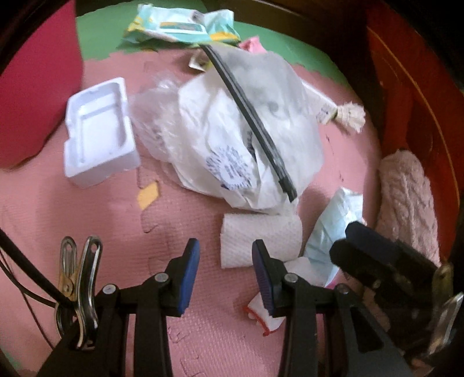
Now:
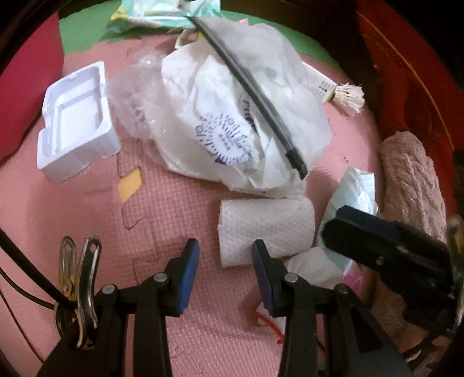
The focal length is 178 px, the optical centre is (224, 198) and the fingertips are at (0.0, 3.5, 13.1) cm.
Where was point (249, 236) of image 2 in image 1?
[245, 245]
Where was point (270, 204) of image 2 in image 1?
[264, 219]
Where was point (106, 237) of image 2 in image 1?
[126, 238]
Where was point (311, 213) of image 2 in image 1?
[299, 228]
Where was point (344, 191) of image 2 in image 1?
[332, 210]
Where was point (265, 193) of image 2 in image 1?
[261, 210]
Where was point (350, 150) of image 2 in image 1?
[347, 169]
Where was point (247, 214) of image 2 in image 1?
[245, 226]
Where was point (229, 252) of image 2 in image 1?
[228, 256]
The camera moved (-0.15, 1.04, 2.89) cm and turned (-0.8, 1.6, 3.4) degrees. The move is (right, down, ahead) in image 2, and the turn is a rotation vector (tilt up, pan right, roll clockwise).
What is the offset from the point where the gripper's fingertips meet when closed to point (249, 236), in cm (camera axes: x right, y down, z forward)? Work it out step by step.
In image 1: (245, 245)
Lens distortion: small
Without the rotation = (245, 245) rotated by (0.8, -1.6, -3.4) degrees = (243, 241)
Parallax in x = 243 - 249 = -6 px, too small to triangulate
Depth ≈ 12.2 cm
Right of the camera = (x - centre x) * depth / focal length = (249 - 224) * 12.2 / 178 = 1.7 cm
Down from the camera = (y - centre y) * depth / focal length = (236 - 198) * 12.2 / 178 = 2.6 cm
From the fingertips = (right, down, depth) - fingertips = (1.7, 2.6, 12.2) - (0.0, 3.5, 13.1) = (1.7, -0.9, -0.9) cm
Between the fingers? yes
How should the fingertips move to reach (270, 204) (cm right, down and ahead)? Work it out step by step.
In image 1: (264, 219)
Lens distortion: small
Without the rotation = (264, 219) rotated by (0.8, -1.6, -3.4) degrees = (260, 214)
Parallax in x = 260 - 270 = -10 px
Pixels from centre = 260 - 224 = 36 px
Depth = (focal length * move right - pixels from centre * move ahead) / parallax = (178 * (-0.15) - 36 * 2.89) / (-10) = (-26.7 - 104.04) / (-10) = -130.74 / (-10) = 13.1 cm
Right of the camera = (x - centre x) * depth / focal length = (270 - 224) * 13.1 / 178 = 3.4 cm
Down from the camera = (y - centre y) * depth / focal length = (204 - 198) * 13.1 / 178 = 0.4 cm
From the fingertips = (right, down, depth) - fingertips = (3.4, 0.4, 13.1) - (0.0, 3.5, 13.1) = (3.4, -3.1, 0.0) cm
Between the fingers? no
